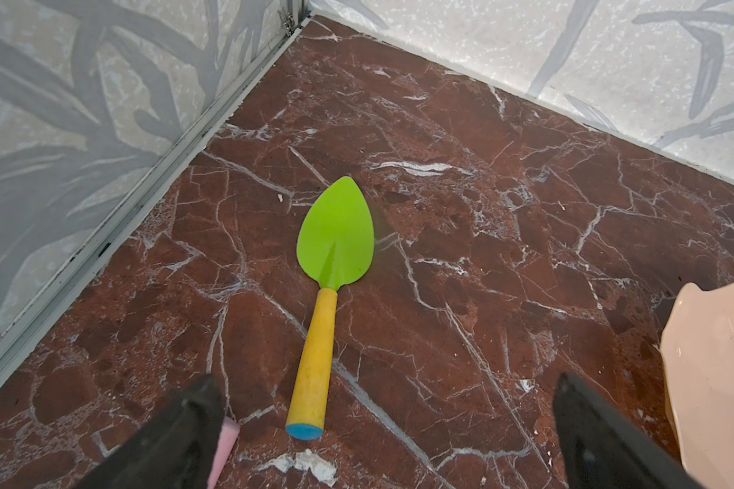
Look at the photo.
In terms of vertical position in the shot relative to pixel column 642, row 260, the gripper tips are further down.
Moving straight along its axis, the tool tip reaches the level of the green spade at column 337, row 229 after 23.0 cm.
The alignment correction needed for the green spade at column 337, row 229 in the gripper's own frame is 4.3 cm left and 9.5 cm down.
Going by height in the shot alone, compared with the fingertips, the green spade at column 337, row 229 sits higher.
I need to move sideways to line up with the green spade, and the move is 4.3 cm left.
